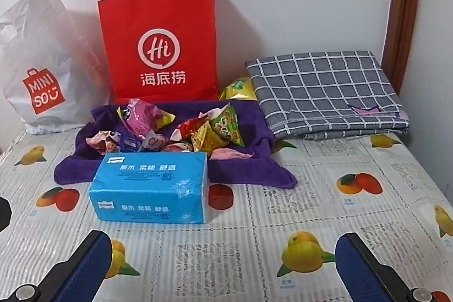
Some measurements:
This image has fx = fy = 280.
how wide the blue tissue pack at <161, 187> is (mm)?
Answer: I'd put it at 99 millimeters.
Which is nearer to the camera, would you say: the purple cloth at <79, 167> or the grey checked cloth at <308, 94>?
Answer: I'd say the purple cloth.
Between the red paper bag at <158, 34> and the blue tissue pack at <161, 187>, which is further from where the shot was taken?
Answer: Farther: the red paper bag
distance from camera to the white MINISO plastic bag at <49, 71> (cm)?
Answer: 48.1 centimeters from the camera.
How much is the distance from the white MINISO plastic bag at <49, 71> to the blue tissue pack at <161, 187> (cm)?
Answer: Straight line: 37.9 centimeters.
